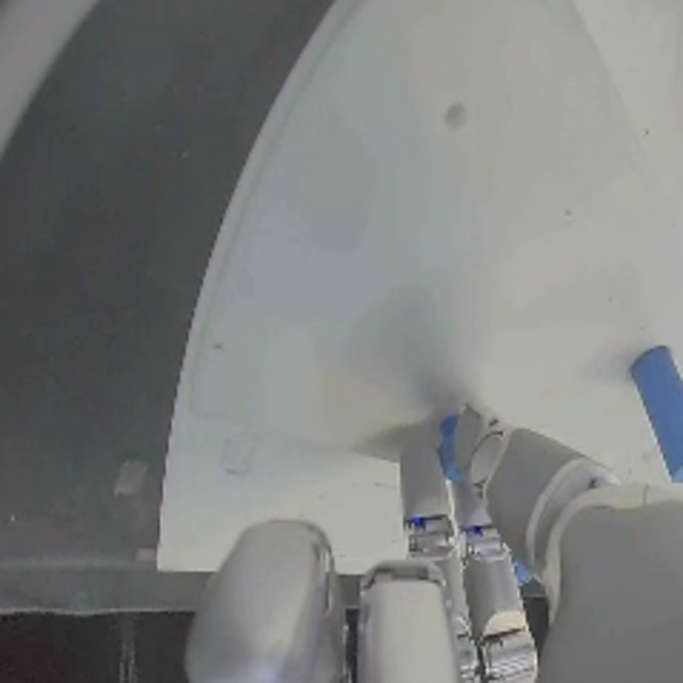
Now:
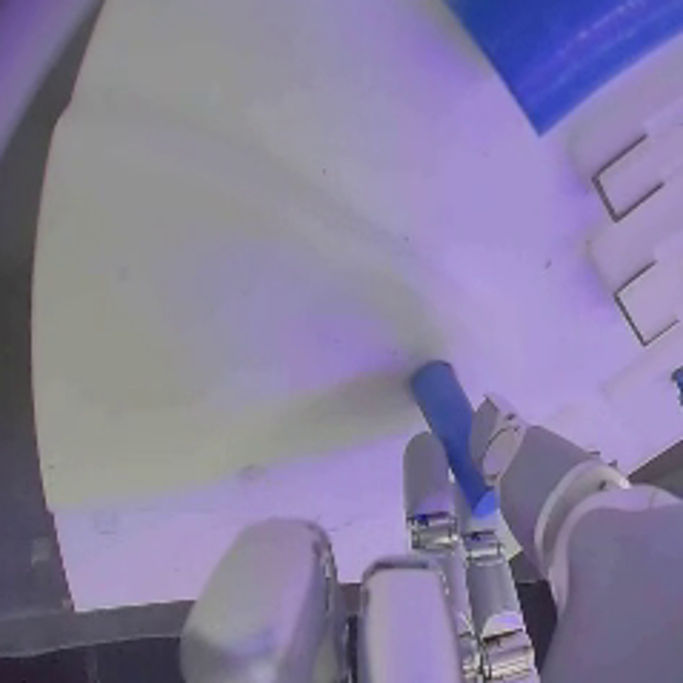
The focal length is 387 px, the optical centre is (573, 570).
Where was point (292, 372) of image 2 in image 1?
[523, 319]
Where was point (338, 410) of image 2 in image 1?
[541, 374]
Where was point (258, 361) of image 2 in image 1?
[498, 294]
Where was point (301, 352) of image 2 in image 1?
[542, 299]
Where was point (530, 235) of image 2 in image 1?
out of view
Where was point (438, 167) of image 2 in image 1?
out of view
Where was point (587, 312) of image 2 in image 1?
out of view
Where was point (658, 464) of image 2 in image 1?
out of view
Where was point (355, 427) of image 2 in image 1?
[545, 397]
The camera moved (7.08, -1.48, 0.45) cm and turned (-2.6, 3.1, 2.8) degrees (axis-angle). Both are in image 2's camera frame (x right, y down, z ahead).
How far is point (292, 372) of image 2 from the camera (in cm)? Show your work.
Match in image 1: (523, 319)
Lens distortion: too large to triangulate
Depth by eye ≈ 10.6 cm
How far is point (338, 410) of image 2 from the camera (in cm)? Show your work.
Match in image 1: (541, 374)
Lens distortion: too large to triangulate
Depth by eye ≈ 13.3 cm
